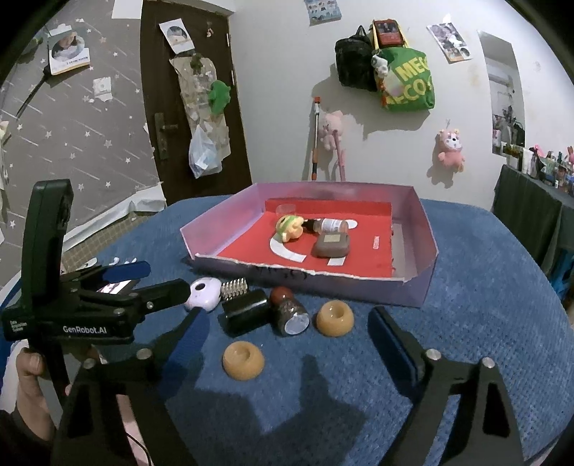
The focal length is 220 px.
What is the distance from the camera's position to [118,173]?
2.257ft

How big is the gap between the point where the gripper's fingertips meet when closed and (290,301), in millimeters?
79

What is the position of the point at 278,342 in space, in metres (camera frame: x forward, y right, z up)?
(0.195, -0.009, -0.088)

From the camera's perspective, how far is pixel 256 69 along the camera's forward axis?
1.169m

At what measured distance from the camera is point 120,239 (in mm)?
493

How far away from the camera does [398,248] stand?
0.293m

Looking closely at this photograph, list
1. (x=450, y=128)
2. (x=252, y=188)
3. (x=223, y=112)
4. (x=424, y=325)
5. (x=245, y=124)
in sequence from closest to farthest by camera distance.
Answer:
(x=424, y=325)
(x=252, y=188)
(x=450, y=128)
(x=223, y=112)
(x=245, y=124)

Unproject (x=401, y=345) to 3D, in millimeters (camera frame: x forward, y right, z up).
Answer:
(79, 49, -41)

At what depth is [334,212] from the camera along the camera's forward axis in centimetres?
40.7

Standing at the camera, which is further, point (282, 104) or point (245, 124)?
point (245, 124)

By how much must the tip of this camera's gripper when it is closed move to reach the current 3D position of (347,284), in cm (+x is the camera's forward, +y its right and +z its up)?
(8.1, 5.8, 0.1)

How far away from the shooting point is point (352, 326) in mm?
191

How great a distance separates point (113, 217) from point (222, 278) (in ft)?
2.552

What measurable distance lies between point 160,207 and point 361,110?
125.1 cm

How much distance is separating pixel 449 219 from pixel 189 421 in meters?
0.508

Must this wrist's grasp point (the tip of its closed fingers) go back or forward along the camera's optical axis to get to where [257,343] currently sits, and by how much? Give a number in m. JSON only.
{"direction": "forward", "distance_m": 0.067}

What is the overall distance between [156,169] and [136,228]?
1.594 ft

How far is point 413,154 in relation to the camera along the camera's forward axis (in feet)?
3.611

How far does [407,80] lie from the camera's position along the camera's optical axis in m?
0.755

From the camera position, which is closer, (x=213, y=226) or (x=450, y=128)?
(x=213, y=226)

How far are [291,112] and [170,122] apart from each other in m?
0.788

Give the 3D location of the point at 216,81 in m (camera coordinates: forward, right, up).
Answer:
(1.036, -0.445, 1.054)

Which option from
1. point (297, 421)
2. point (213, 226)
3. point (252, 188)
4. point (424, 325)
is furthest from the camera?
point (252, 188)

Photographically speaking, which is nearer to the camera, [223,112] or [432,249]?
[432,249]

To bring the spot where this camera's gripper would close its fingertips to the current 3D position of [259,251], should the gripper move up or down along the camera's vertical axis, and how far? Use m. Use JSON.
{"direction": "up", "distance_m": 0.032}

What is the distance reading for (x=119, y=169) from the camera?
2.258 ft

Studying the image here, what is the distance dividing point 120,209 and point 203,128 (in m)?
0.698
